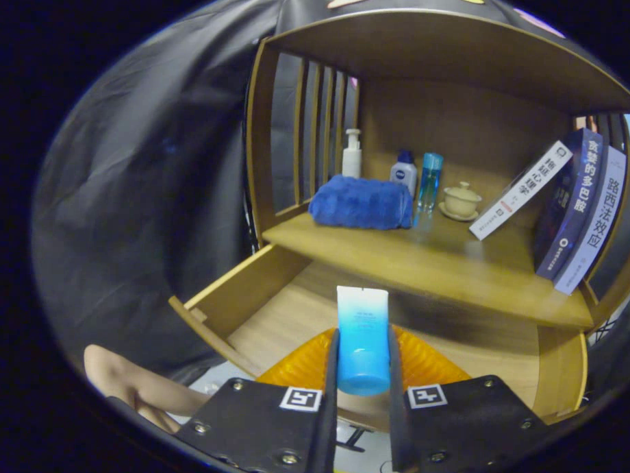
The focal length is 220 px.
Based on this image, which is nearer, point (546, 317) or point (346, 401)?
point (546, 317)

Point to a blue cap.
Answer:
(405, 158)

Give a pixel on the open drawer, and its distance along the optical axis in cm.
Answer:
(243, 291), 31.7 cm

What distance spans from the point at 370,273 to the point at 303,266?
19.3 centimetres

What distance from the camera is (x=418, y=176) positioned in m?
0.464

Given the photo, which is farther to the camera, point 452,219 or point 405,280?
point 452,219

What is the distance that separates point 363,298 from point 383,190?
253 mm

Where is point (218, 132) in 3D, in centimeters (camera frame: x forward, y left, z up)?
(61.5, 34.1, 38.3)

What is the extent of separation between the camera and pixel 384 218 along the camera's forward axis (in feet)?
1.082

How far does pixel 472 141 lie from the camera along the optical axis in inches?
13.96

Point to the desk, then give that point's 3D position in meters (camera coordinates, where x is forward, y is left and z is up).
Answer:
[427, 263], at (0.262, -0.145, -0.040)

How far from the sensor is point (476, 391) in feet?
0.145

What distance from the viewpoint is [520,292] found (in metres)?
0.184

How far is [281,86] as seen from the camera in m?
0.544

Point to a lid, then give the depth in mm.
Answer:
(463, 190), 355 mm

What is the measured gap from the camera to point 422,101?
0.376m

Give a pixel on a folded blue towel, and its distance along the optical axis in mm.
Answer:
[361, 203], 330 mm

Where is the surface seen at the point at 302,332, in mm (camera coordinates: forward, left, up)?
(309, 25, -162)

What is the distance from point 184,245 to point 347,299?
2.264 ft

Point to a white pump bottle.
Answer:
[351,153]

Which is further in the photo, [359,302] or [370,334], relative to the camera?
[359,302]

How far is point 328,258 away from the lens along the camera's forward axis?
289 mm

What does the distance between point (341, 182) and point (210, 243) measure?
1.817 feet
